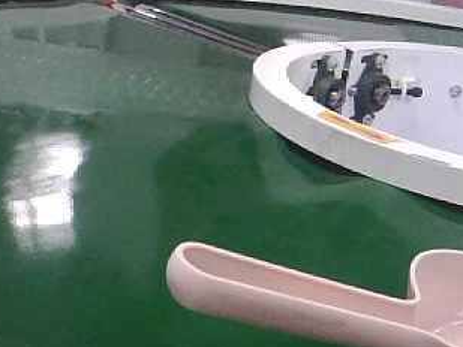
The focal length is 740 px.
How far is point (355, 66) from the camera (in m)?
1.050
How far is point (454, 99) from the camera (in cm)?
114.1
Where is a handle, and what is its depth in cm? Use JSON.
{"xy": [216, 281], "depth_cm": 27.7}
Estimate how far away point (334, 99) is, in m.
0.999
